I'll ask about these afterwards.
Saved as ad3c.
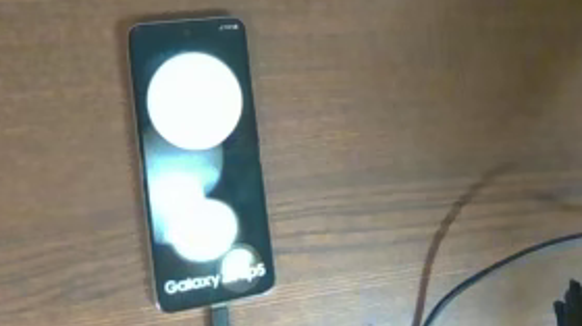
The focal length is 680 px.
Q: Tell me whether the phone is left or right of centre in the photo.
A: left
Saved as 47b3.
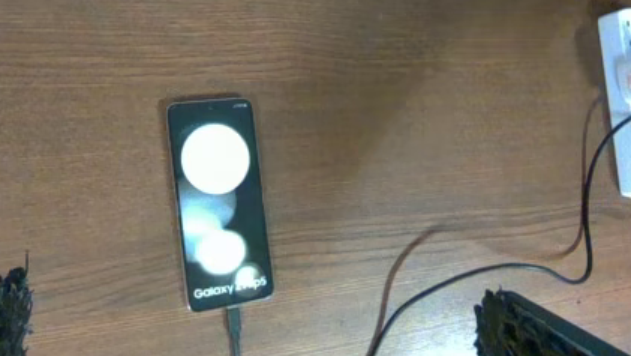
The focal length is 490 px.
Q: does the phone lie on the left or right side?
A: left
